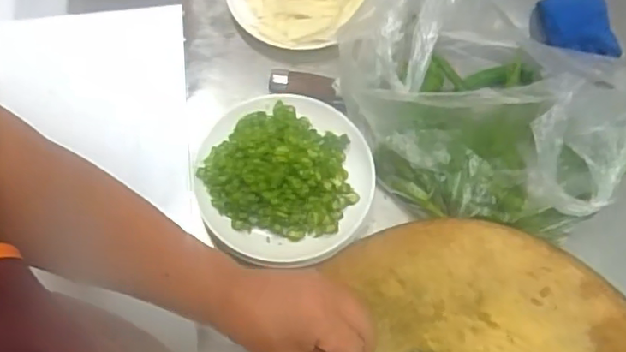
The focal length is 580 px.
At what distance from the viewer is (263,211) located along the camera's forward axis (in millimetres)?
626

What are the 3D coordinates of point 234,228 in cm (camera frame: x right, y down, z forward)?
(-8.7, 5.7, 62.9)

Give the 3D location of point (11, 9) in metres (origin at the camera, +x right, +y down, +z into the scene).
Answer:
(-1.046, -0.579, 1.951)

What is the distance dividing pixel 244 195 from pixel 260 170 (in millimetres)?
32

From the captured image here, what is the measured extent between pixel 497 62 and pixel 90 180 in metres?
0.518

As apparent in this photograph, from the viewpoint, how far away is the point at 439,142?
62.2 cm

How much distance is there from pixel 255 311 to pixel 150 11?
4.751ft

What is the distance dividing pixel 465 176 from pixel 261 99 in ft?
0.775

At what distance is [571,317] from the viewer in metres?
0.555

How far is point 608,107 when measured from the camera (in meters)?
0.583

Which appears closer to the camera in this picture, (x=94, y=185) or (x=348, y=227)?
(x=94, y=185)

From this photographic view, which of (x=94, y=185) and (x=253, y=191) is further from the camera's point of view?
(x=253, y=191)

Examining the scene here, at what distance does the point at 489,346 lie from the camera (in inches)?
21.10

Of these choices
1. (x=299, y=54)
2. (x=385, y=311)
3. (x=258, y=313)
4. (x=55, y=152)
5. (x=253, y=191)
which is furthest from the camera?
(x=299, y=54)

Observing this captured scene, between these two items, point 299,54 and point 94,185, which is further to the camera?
point 299,54

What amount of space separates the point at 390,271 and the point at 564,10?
0.417 metres

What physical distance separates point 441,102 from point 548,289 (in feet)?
0.648

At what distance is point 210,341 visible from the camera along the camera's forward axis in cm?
61.1

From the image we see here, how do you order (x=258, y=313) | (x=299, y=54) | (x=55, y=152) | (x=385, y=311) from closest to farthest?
(x=55, y=152), (x=258, y=313), (x=385, y=311), (x=299, y=54)

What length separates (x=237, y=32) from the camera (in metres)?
0.749

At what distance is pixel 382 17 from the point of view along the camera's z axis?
522 mm

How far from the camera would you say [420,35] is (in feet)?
1.769

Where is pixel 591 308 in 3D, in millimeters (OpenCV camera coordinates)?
(249, 122, 560)
